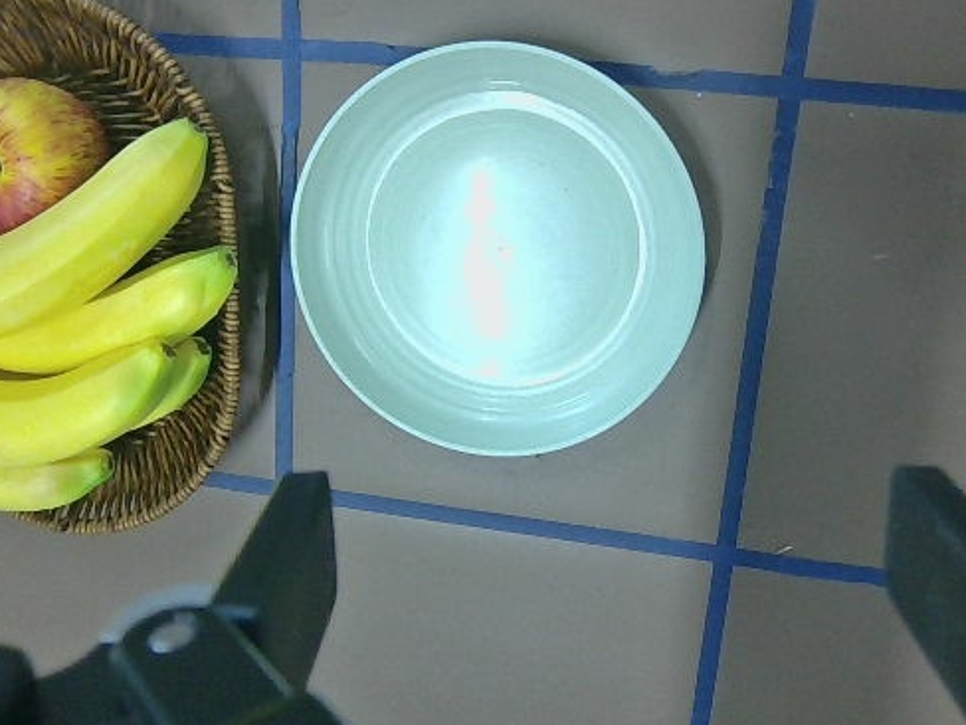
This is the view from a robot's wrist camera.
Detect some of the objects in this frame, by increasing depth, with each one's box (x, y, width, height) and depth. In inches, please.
yellow banana: [141, 337, 71, 89]; 17.3 in
light green plate: [291, 42, 414, 414]; 17.6 in

